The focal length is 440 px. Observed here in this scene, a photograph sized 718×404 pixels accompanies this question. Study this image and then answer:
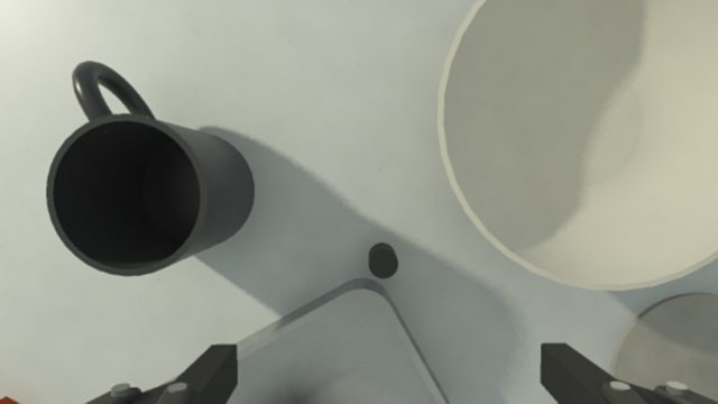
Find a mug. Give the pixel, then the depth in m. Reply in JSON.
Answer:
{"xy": [141, 183], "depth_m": 0.253}

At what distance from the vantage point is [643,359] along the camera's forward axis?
0.254m

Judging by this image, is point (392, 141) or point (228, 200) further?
point (392, 141)

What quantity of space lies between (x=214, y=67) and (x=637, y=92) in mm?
241

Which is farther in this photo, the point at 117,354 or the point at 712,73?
the point at 117,354

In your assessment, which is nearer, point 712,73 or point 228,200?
point 228,200

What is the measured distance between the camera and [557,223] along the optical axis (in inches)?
9.53

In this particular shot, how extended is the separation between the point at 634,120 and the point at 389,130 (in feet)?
0.452

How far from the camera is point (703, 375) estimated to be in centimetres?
25.4

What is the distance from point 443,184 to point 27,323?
26.3cm

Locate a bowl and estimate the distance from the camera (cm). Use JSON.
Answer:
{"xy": [587, 136], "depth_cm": 24.7}

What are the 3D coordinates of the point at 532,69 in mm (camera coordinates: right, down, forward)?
(97, -75, 245)

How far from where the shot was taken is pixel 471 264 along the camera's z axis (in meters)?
0.257

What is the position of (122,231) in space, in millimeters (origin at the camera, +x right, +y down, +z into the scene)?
(-119, 15, 221)

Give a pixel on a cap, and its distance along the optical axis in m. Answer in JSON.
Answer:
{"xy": [383, 260], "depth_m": 0.234}

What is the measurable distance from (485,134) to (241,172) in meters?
0.135

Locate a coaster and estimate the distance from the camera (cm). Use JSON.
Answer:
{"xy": [672, 345], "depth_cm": 25.3}

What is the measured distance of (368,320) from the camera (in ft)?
0.842

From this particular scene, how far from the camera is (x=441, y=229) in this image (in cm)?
25.6

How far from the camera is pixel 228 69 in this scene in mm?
253

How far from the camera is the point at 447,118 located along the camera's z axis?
0.703 ft
